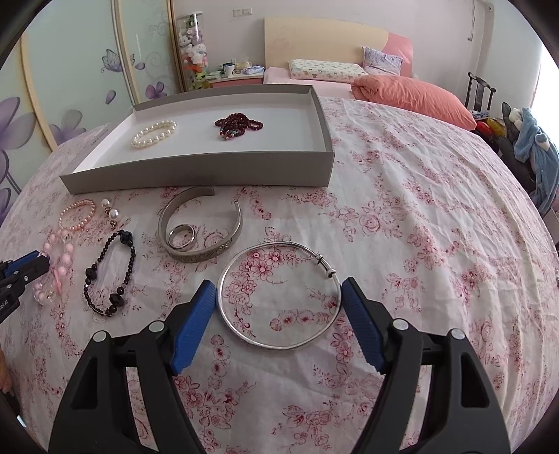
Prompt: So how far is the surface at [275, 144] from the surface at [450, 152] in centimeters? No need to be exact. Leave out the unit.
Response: 27

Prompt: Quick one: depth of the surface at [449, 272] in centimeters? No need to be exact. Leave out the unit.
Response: 12

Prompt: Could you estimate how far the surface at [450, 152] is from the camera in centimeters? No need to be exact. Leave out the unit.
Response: 23

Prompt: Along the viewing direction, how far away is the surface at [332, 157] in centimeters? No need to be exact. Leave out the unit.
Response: 15

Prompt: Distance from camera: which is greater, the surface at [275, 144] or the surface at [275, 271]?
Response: surface at [275, 144]

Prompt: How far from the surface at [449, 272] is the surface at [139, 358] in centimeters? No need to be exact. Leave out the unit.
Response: 19

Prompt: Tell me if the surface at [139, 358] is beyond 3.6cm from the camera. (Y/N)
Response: Y.

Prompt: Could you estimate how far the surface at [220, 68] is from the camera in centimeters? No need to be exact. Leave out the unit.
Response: 162

